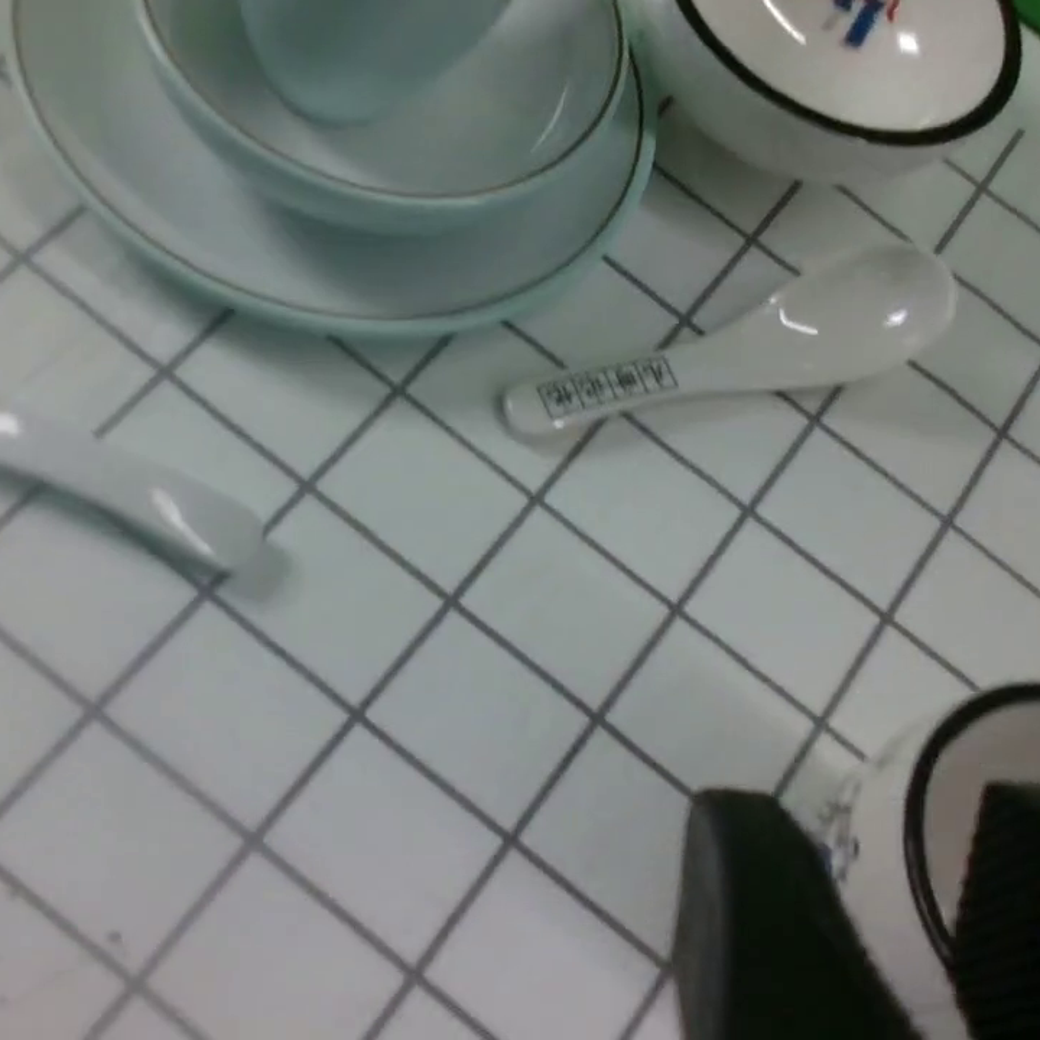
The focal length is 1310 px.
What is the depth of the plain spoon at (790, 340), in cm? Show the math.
Physical size ≈ 12.7 cm
Opposite edges: (538, 435), (954, 279)
Apparent size = sqrt((954 - 538)^2 + (435 - 279)^2) = 444 px
Distance from the camera = focal length * physical size / apparent size = 1310 * 12.7 / 444 = 37.5 cm
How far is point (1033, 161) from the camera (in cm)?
43.8
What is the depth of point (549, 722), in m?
0.325
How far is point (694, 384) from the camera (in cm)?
36.2
